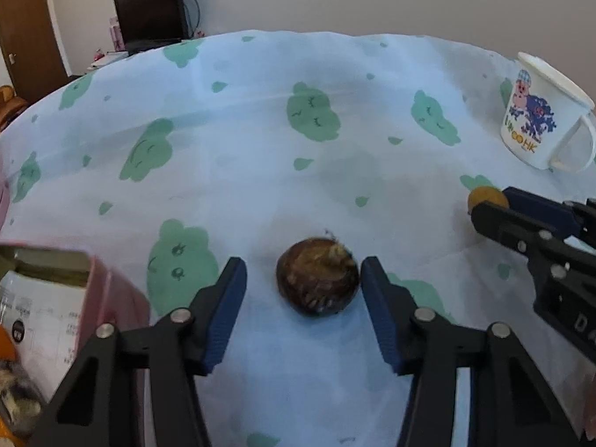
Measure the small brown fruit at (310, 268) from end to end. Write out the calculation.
Actual size ≈ 3.5 cm
Edges: (290, 248), (347, 305)
Apparent size = √((347 − 290)² + (305 − 248)²) = 81 px
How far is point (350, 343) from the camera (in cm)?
11.0
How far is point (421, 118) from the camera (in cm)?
23.8
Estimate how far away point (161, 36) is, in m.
1.307
